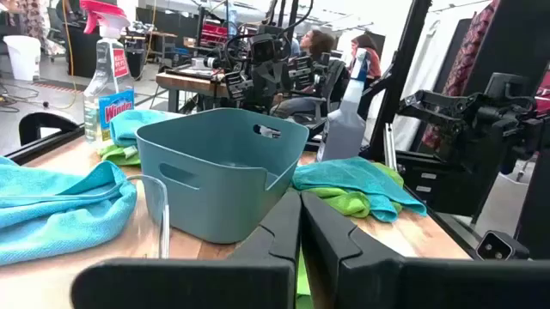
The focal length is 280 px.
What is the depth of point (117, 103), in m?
0.561
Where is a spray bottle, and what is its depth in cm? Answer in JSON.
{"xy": [109, 90], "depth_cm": 54.4}
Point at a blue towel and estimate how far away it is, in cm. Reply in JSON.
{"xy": [352, 174], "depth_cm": 55.3}
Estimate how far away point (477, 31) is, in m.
2.464
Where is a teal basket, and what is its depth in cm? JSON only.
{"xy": [229, 155], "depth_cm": 62.2}
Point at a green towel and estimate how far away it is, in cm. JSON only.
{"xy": [123, 155], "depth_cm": 51.3}
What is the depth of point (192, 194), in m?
0.354
